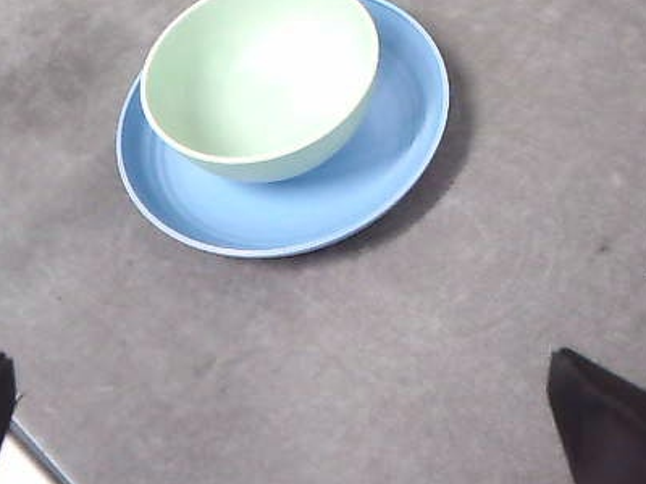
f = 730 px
Left or right: which way must the jaws travel to line up with the bowl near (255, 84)? Reply in plain English. Compared with the jaws, the bowl is off to the left.
how much distance between gripper fingers and the plate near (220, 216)
Use mm. Reply in plain English. Measured from the fingertips, the plate is 300 mm away.
